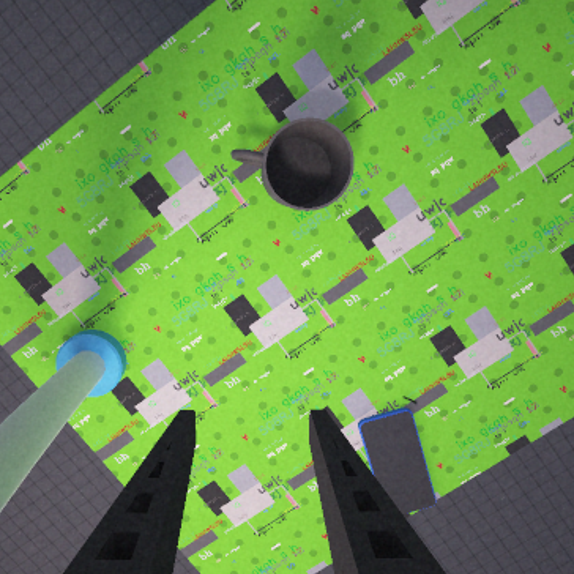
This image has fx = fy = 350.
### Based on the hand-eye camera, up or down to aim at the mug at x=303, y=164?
up

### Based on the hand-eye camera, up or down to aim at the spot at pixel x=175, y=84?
up

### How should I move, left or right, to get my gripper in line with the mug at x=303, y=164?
right

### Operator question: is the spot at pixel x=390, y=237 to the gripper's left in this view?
nope

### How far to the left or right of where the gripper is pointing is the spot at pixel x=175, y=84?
left: 3.7 inches

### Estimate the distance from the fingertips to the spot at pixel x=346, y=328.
approx. 16.0 inches

